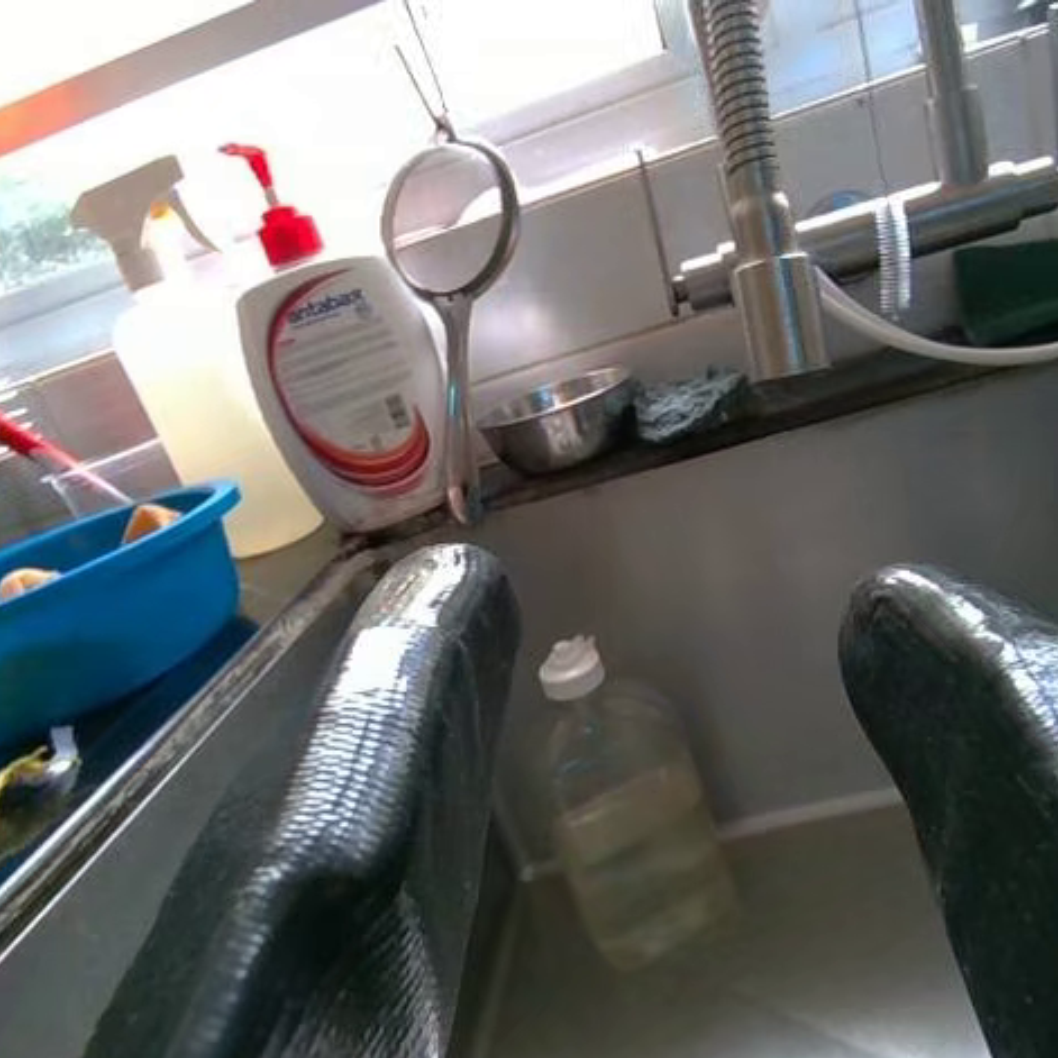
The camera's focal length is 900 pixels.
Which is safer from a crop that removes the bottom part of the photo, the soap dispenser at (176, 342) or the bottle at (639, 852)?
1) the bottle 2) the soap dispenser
2) the soap dispenser
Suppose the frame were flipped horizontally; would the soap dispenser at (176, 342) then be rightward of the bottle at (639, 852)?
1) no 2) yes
2) yes
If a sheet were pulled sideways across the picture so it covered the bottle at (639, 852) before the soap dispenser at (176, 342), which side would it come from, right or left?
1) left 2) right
2) right
